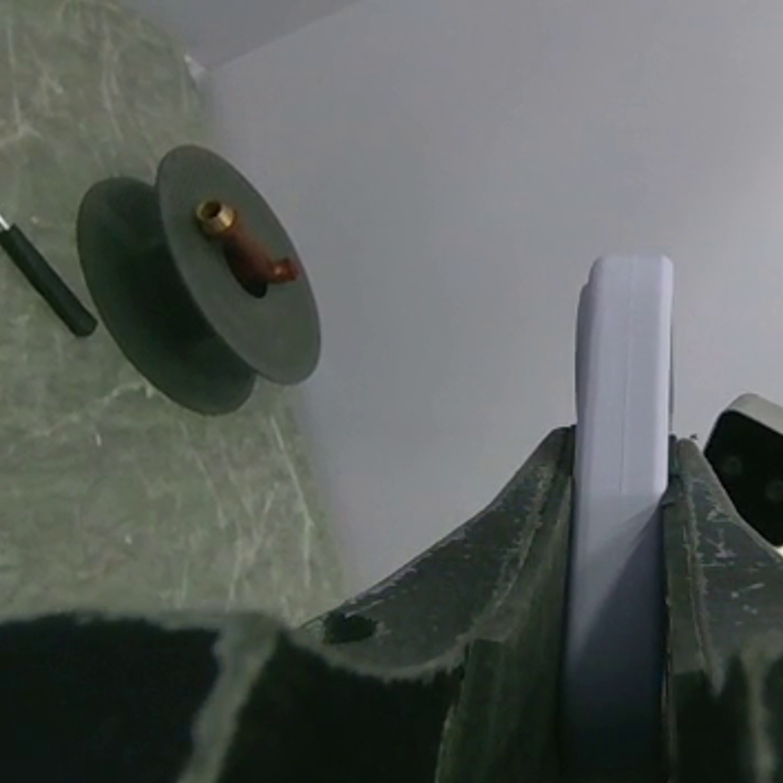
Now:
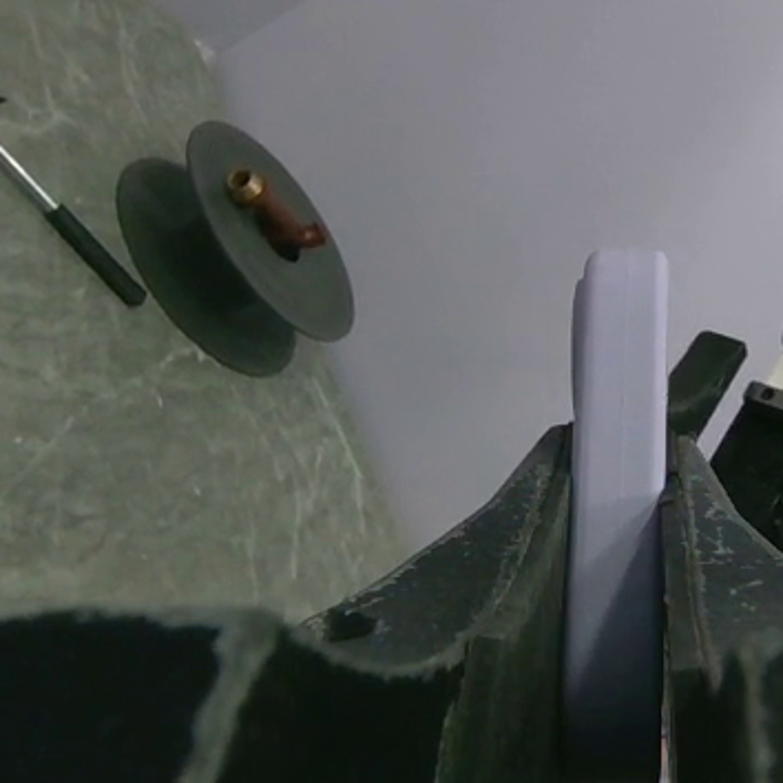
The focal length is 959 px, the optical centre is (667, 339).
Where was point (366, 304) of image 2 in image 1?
[332, 345]
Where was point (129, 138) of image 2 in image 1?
[100, 155]
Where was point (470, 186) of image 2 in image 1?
[453, 229]
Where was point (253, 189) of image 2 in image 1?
[223, 221]
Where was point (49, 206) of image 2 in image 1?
[0, 226]
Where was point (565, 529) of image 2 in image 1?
on the gripper
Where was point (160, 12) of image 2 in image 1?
[150, 25]
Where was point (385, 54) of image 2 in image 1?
[380, 86]
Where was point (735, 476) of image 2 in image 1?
moved
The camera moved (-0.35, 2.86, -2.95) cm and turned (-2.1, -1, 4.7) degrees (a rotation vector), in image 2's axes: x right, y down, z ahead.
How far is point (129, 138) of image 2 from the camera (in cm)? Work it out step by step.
In image 1: (100, 155)
Lens distortion: small
Corrected for the turn = (100, 155) rotated by (2.1, 1, -4.7) degrees = (104, 167)
Parallax in y = 167 - 138 = 29 px
Pixels from centre = 167 - 339 = -172 px
Depth = (focal length * move down - pixels from centre * move ahead) / parallax = (959 * 2.86 - (-172) * (-2.95)) / 29 = (2742.74 - 507.4) / 29 = 2235.34 / 29 = 77.1 cm
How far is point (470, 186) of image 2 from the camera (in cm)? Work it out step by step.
In image 1: (453, 229)
Lens distortion: small
Corrected for the turn = (453, 229) rotated by (2.1, 1, -4.7) degrees = (460, 211)
Parallax in y = 211 - 186 = 25 px
Pixels from centre = 211 - 339 = -128 px
Depth = (focal length * move down - pixels from centre * move ahead) / parallax = (959 * 2.86 - (-128) * (-2.95)) / 25 = (2742.74 - 377.6) / 25 = 2365.14 / 25 = 94.6 cm
